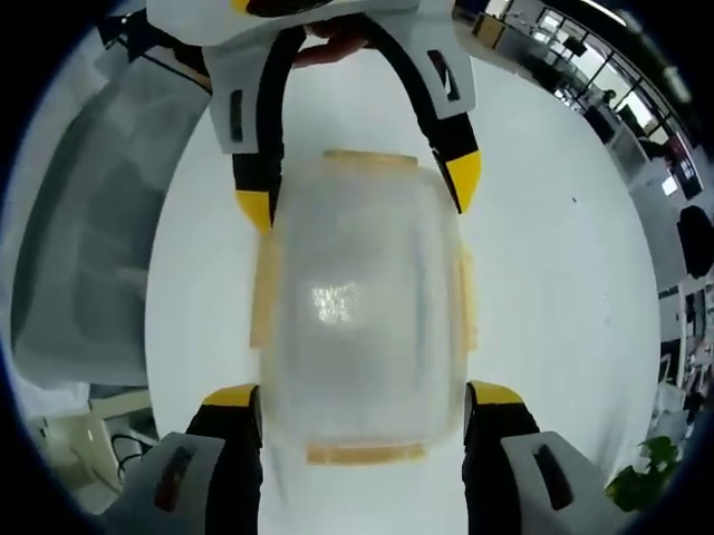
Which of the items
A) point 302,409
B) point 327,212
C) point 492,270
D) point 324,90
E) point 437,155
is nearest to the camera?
point 437,155

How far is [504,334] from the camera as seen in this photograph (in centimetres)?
19.1

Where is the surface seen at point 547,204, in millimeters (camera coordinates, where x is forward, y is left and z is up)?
(246, -264, 98)

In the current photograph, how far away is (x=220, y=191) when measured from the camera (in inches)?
8.05

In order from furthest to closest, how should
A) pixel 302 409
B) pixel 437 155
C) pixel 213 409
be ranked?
pixel 302 409, pixel 437 155, pixel 213 409

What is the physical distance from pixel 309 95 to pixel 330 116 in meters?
0.067

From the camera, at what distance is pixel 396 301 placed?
0.170 metres

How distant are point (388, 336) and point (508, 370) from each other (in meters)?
0.133

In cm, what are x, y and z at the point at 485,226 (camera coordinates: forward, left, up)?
(22.0, -13.2, 4.9)

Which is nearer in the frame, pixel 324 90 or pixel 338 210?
pixel 338 210

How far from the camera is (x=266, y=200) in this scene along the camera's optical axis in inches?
4.79

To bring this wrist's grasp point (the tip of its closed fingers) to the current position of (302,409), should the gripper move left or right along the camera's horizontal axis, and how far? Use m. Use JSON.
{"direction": "left", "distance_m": 0.054}

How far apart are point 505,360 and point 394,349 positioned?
121 mm

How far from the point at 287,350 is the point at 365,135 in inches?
9.21

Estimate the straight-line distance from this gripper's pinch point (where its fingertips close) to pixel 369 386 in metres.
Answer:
0.039

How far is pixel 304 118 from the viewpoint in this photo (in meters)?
0.240

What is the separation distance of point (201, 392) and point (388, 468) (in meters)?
0.175

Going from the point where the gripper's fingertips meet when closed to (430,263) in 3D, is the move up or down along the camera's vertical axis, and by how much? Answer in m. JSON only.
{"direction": "up", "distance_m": 0.063}

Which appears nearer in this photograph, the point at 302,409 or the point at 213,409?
the point at 213,409

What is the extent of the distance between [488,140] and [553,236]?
162 millimetres

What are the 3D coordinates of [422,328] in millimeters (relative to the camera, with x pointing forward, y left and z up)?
(170, -46, -41)

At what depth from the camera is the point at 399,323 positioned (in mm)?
167

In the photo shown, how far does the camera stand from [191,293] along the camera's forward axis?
0.574ft

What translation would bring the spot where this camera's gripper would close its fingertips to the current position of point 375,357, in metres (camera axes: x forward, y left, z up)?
(0.032, 0.001, -0.004)

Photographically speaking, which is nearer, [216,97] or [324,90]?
[216,97]

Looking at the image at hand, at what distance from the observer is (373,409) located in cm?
15.7

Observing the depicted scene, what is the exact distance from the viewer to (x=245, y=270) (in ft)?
0.610
